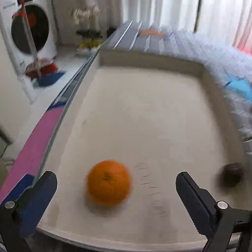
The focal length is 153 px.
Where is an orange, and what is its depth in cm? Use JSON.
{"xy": [108, 182], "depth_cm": 10.6}
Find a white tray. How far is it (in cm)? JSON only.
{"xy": [152, 66], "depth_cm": 25.8}
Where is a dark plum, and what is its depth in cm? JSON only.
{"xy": [231, 174], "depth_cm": 12.3}
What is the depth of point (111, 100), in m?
0.211
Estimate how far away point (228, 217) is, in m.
0.051
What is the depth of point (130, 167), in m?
0.149
